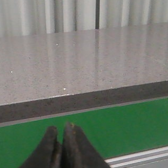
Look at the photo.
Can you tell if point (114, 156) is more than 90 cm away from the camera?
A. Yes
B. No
B. No
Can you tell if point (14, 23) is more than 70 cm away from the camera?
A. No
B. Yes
B. Yes
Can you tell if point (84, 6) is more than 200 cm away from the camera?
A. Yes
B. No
B. No
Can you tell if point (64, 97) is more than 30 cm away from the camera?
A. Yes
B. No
A. Yes
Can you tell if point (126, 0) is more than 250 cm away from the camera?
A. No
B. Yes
A. No
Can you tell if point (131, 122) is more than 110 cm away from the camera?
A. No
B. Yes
A. No
